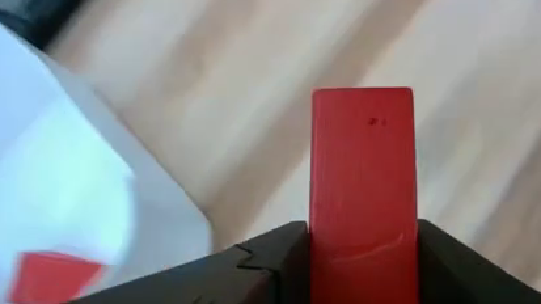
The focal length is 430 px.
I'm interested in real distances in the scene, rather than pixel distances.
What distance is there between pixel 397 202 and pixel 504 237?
0.132m

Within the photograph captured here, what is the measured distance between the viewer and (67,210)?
0.959 feet

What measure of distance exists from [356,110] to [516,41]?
16.9 centimetres

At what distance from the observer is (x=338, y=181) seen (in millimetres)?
97

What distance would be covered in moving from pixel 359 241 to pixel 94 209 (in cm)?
23.4

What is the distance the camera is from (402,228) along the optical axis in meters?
0.092

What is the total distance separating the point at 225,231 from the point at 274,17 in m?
0.140

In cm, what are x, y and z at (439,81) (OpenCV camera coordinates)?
(9.3, -3.9, 22.7)

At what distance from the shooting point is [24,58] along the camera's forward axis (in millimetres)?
282

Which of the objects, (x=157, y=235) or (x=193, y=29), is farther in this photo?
(x=193, y=29)

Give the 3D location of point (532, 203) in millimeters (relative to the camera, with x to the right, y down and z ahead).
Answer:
(126, 25, 191)

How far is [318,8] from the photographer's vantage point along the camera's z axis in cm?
27.0

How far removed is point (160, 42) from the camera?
310mm

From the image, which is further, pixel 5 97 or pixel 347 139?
pixel 5 97

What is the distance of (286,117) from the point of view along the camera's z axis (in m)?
0.255

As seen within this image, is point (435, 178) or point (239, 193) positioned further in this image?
point (239, 193)

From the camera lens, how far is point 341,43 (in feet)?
0.841
